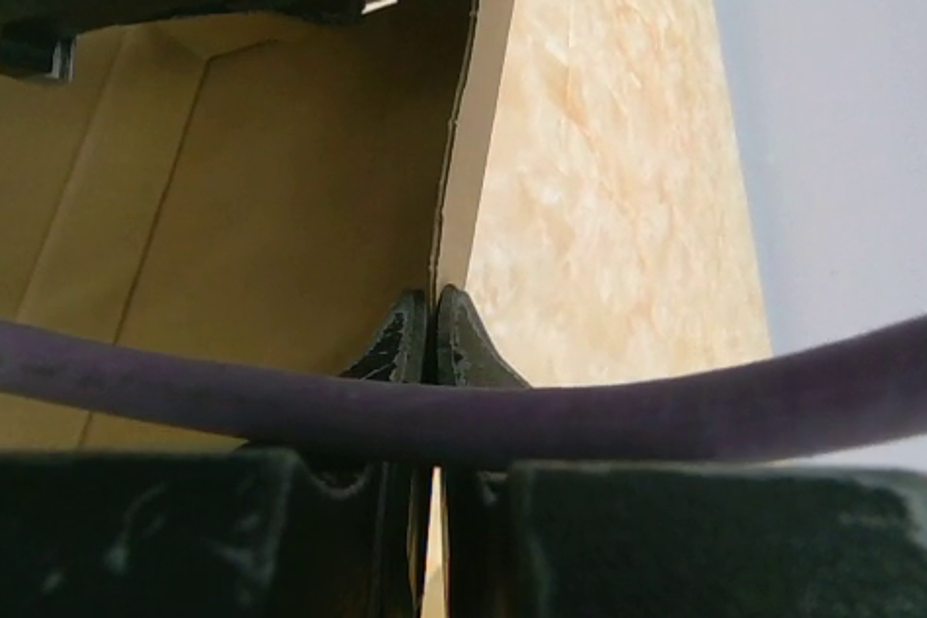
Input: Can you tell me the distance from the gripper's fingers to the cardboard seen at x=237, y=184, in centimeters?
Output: Around 9.4 centimeters
